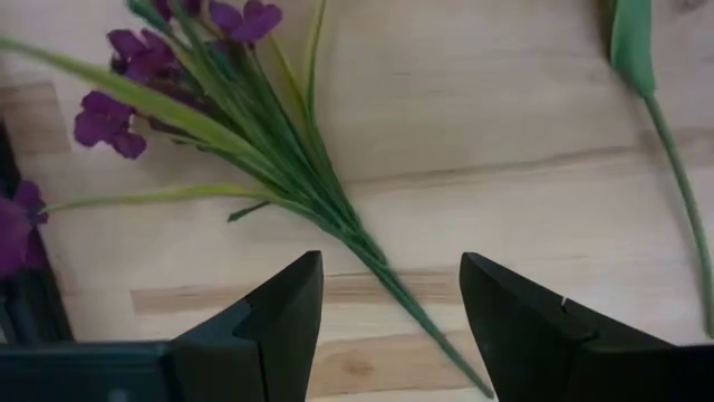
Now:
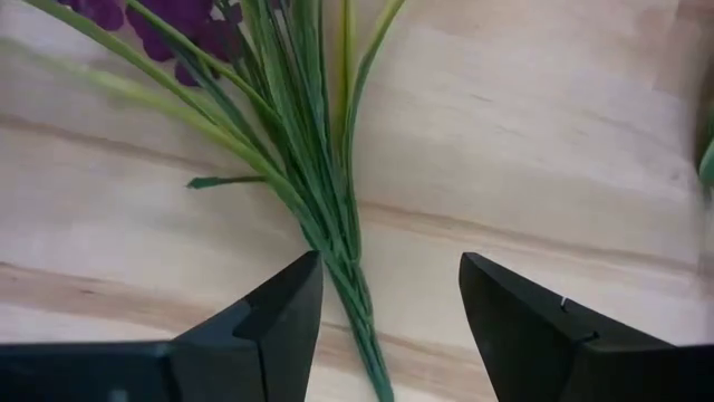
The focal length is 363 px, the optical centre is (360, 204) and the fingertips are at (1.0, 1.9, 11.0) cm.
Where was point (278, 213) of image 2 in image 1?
[297, 219]
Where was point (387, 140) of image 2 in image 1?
[349, 129]
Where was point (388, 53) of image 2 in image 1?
[324, 68]
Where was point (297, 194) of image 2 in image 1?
[300, 204]
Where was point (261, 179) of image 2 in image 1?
[274, 202]
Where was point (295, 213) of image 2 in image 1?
[306, 217]
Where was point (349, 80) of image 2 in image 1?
[304, 105]
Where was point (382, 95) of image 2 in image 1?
[331, 99]
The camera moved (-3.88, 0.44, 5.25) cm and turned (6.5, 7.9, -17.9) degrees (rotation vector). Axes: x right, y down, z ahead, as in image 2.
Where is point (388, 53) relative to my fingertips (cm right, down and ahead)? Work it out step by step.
Same point in image 1: (324, 68)
Lens distortion: small
Corrected for the turn = (324, 68) rotated by (-6.5, -7.9, 17.9) degrees = (312, 99)
Parallax in x = 312 − 388 = -76 px
Pixels from centre = 312 − 360 = -48 px
Depth = (focal length × move right − pixels from centre × move ahead) ÷ parallax = (363 × (-3.88) − (-48) × 5.25) ÷ (-76) = (-1408.44 − (-252)) ÷ (-76) = -1156.44 ÷ (-76) = 15.2 cm
Right of the camera = (x − centre x) × depth ÷ focal length = (388 − 360) × 15.2 ÷ 363 = 1.2 cm
Down from the camera = (y − centre y) × depth ÷ focal length = (53 − 204) × 15.2 ÷ 363 = -6.3 cm
From the fingertips = (right, down, depth) − fingertips = (1.2, -6.3, 15.2) − (1.0, 1.9, 11.0) = (0.2, -8.2, 4.2) cm
Would closing now pinch that exact spot? no
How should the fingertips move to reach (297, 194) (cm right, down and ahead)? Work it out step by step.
Same point in image 1: (300, 204)
Lens distortion: small
Corrected for the turn = (300, 204) rotated by (-6.5, -7.9, 17.9) degrees = (244, 218)
Parallax in x = 244 − 297 = -53 px
Pixels from centre = 244 − 360 = -116 px
Depth = (focal length × move right − pixels from centre × move ahead) ÷ parallax = (363 × (-3.88) − (-116) × 5.25) ÷ (-53) = (-1408.44 − (-609)) ÷ (-53) = -799.44 ÷ (-53) = 15.1 cm
Right of the camera = (x − centre x) × depth ÷ focal length = (297 − 360) × 15.1 ÷ 363 = -2.6 cm
Down from the camera = (y − centre y) × depth ÷ focal length = (194 − 204) × 15.1 ÷ 363 = -0.4 cm
From the fingertips = (right, down, depth) − fingertips = (-2.6, -0.4, 15.1) − (1.0, 1.9, 11.0) = (-3.6, -2.3, 4.1) cm
Would closing now pinch that exact spot? no
